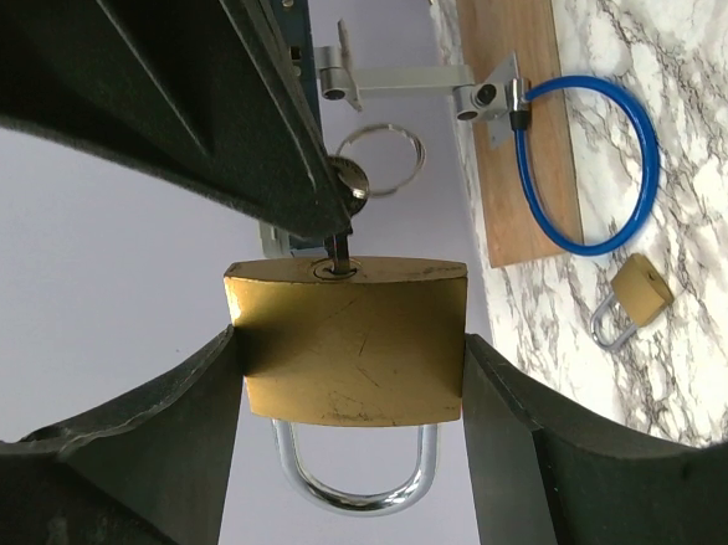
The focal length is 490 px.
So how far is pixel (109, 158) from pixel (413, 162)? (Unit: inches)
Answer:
About 30.6 inches apart.
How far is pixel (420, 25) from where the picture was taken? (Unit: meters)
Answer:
0.930 meters from the camera.
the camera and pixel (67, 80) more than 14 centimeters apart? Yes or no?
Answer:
no
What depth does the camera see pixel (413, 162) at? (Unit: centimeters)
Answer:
85.6 centimeters, roughly.
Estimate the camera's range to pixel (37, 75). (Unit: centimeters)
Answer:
Somewhere near 10.5 centimeters.
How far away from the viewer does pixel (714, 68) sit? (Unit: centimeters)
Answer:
About 36.9 centimeters.
